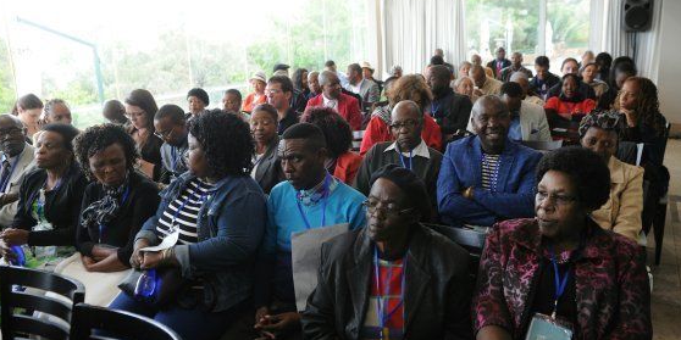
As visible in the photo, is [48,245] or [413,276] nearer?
[413,276]

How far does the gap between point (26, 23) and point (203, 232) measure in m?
4.23

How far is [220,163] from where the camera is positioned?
2.22m

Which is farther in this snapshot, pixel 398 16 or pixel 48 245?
pixel 398 16

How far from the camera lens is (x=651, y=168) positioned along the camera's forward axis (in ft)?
11.7

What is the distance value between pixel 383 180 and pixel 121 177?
1.40m

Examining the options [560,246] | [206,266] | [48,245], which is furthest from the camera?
[48,245]

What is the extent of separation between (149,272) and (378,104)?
439 cm

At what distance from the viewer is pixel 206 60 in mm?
7352

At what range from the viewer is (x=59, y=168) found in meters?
2.87

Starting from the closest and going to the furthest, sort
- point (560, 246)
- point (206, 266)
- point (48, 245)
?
point (560, 246) → point (206, 266) → point (48, 245)

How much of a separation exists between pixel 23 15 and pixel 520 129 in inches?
184

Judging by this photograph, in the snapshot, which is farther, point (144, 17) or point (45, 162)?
point (144, 17)

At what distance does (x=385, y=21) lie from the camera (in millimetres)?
11486

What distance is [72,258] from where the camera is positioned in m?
2.53

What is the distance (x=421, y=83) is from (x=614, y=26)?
678 cm

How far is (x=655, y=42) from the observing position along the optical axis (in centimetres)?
909

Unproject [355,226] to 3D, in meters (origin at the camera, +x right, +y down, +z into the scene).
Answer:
(0.06, 0.22, 2.16)

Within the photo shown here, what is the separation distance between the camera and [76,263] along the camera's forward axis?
249cm

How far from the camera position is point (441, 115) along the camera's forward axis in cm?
496

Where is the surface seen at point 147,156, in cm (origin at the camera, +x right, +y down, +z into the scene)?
(-137, -10, 385)

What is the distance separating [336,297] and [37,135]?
87.8 inches

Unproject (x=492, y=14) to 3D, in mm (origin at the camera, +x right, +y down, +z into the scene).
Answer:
(3036, -3121, 10705)
